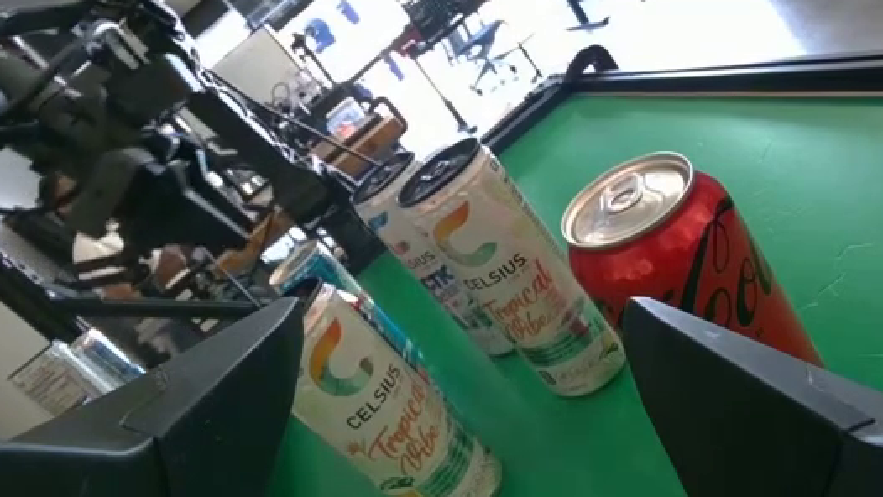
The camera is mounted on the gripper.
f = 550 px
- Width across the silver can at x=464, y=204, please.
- 5.4 cm.
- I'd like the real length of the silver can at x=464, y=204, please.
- 16.8 cm.
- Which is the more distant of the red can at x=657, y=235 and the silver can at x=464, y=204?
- The silver can.
